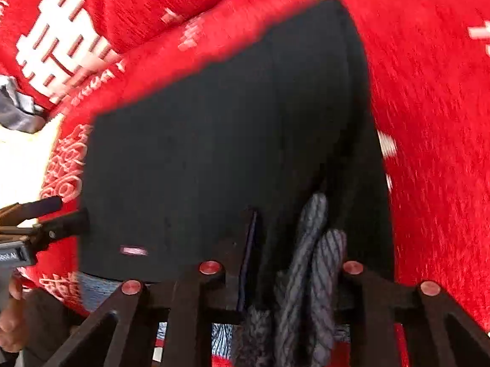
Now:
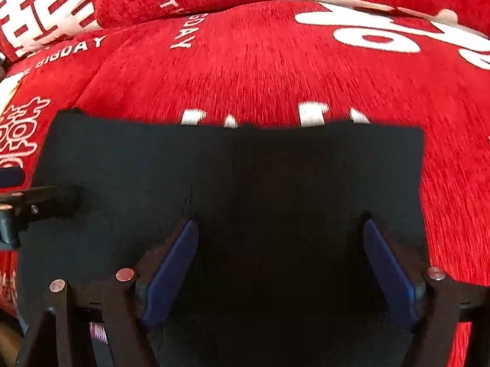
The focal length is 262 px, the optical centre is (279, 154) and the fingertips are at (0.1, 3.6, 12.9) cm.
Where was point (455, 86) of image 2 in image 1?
out of view
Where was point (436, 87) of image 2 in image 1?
[405, 3]
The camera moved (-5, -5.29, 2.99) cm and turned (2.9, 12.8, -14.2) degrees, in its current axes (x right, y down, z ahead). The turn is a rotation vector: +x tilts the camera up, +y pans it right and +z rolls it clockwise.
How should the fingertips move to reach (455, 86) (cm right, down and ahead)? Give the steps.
Match in image 1: out of view, so can't triangulate
Depth by eye ≈ 24.9 cm
Right of the camera ≈ 20.6 cm
Down from the camera ≈ -8.0 cm
Offset = (right, down, depth) - fingertips = (20.6, -8.0, 24.9) - (0.1, 3.6, 12.9) = (20.5, -11.6, 12.0) cm
Would the fingertips close on that exact spot? no
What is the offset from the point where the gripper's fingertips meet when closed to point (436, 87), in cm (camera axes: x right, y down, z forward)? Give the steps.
Match in image 1: (405, 3)
Lens distortion: too large to triangulate
Depth by eye ≈ 24.5 cm
Right of the camera ≈ 17.3 cm
Down from the camera ≈ -7.4 cm
Offset = (right, down, depth) - fingertips = (17.3, -7.4, 24.5) - (0.1, 3.6, 12.9) = (17.2, -11.0, 11.6) cm
Would the fingertips close on that exact spot? no
